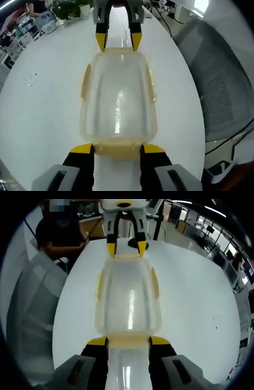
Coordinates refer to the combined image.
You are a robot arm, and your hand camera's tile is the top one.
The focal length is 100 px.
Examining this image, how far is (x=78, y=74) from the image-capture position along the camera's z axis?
255 mm

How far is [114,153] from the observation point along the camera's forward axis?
0.345ft

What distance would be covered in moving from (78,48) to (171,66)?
1.121 ft

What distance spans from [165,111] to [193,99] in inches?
4.05

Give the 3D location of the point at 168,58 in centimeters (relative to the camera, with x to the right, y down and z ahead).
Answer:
(14.2, -12.7, 29.2)

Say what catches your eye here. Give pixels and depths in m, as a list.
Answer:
- white table [40, 107]: 0.206 m

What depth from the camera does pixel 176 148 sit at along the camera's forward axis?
0.172 metres

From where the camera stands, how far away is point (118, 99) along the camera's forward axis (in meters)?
0.204

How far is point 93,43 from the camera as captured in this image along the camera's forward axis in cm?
32.5

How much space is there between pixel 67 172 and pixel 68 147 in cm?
16.6

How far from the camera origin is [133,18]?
145 millimetres

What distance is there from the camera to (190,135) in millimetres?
184

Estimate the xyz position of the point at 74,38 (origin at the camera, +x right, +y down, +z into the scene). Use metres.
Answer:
(-0.244, -0.279, 0.359)

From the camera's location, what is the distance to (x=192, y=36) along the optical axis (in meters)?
0.283

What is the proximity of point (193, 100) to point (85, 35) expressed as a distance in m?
0.493

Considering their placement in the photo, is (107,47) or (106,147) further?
(107,47)

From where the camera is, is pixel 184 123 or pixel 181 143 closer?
pixel 181 143
